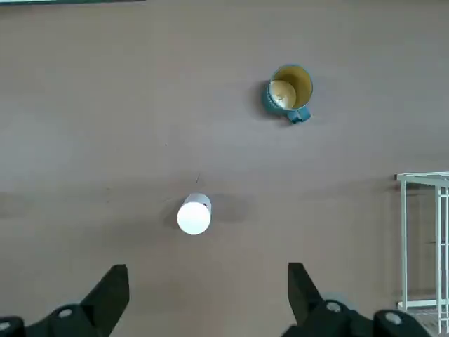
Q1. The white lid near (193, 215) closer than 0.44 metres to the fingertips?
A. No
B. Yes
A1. B

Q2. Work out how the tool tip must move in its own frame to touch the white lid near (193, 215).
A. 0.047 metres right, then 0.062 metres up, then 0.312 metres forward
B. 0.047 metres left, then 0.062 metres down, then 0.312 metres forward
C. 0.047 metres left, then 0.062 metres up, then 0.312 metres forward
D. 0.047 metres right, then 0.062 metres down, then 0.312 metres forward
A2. B

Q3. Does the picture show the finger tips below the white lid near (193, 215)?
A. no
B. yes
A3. B

